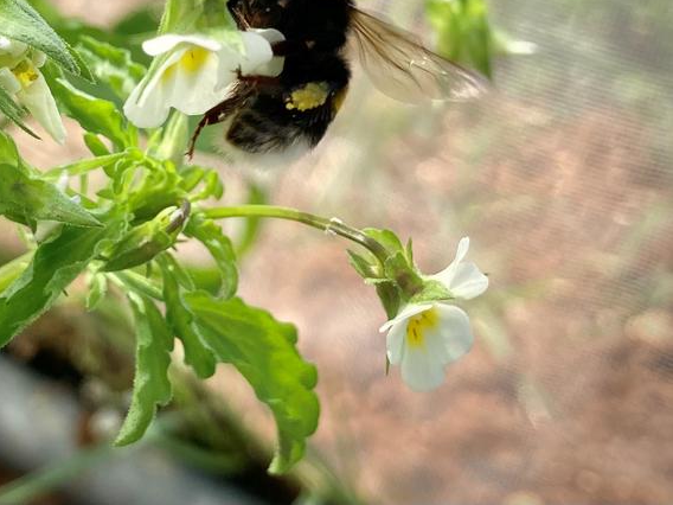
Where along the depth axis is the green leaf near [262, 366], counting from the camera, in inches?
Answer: 5.3 inches.
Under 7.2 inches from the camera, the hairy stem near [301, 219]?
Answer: Yep.
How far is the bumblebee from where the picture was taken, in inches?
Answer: 5.5 inches.
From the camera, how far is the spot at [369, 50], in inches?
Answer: 5.8 inches.
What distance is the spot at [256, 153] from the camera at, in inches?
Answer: 5.5 inches.
